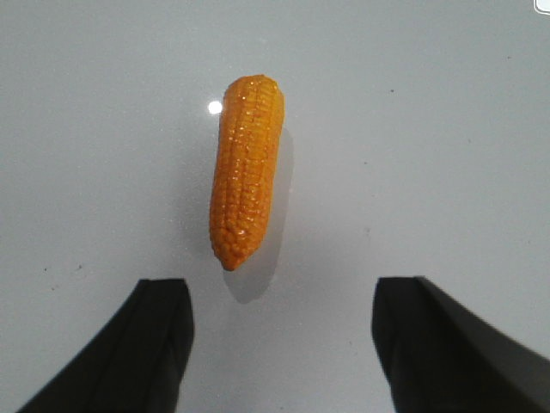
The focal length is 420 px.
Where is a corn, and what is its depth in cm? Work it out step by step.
Location: (253, 112)
Edge pixels: (229, 270), (258, 75)
Size in pixels = √((258 - 229)² + (270 - 75)²) = 197 px
Real size ≈ 13.3 cm
Distance from the camera = focal length × real size / size in pixels = 420 × 13.3 / 197 = 28.4 cm
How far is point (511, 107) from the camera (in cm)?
32.7
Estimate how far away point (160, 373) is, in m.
0.081
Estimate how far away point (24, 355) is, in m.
0.273
